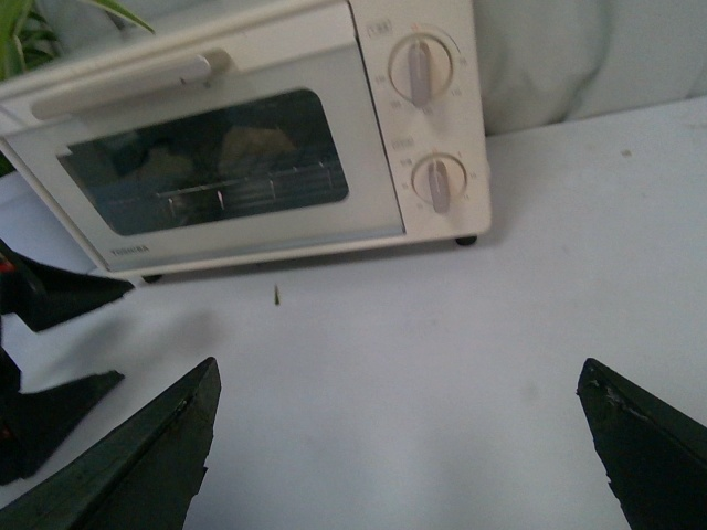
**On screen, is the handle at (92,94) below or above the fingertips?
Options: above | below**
above

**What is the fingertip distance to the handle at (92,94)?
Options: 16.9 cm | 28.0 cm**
28.0 cm

